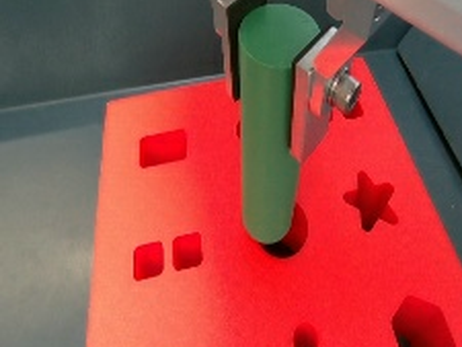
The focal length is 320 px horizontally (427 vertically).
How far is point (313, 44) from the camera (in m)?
0.120
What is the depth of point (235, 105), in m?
0.265
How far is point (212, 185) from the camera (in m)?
0.228
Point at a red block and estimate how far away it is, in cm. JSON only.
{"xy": [366, 319], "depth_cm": 18.7}
